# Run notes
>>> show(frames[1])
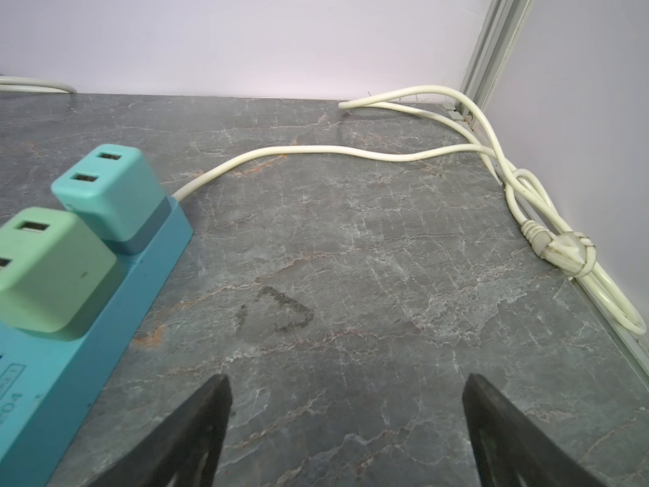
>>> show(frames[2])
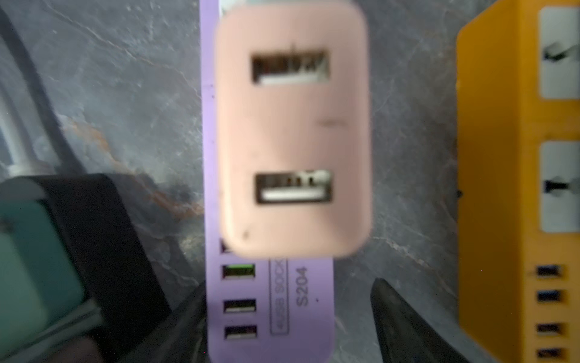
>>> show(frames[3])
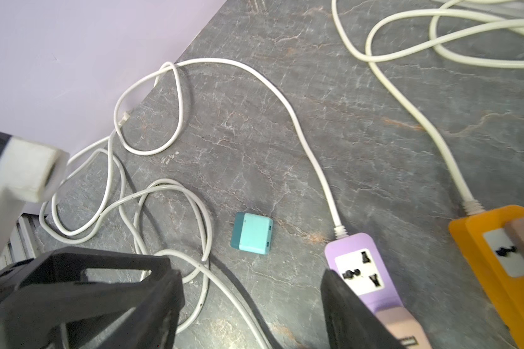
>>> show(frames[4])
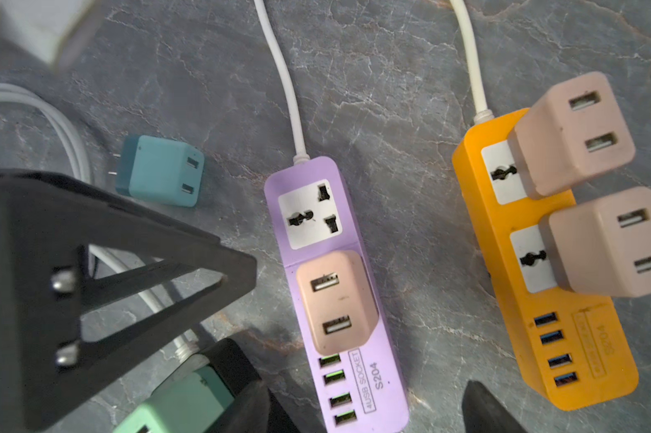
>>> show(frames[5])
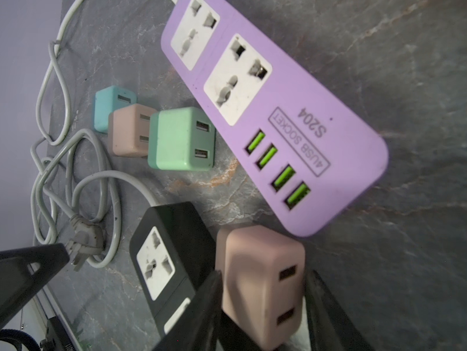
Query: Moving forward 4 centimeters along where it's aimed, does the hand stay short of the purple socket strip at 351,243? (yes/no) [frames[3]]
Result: yes
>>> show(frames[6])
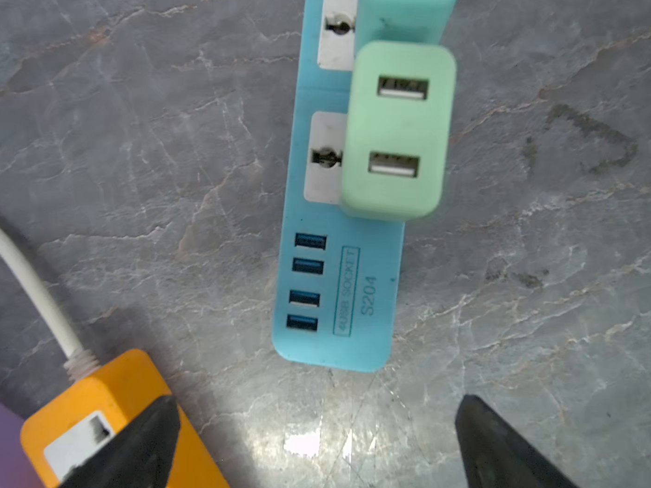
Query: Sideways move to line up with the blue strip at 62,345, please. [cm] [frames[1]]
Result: left by 13 centimeters
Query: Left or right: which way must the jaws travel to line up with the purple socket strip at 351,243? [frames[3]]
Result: right
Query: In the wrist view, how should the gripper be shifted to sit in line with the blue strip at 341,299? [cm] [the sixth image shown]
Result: right by 1 centimeter, up by 1 centimeter
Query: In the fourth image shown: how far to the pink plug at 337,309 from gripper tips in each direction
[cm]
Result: left by 1 centimeter, up by 1 centimeter, forward by 3 centimeters
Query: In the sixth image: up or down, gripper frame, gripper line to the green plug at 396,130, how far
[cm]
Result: up by 7 centimeters
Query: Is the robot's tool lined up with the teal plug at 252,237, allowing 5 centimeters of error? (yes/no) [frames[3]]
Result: no
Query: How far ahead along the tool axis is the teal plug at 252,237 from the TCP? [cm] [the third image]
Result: about 13 centimeters
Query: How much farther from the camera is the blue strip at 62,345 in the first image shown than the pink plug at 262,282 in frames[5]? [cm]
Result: 5 centimeters
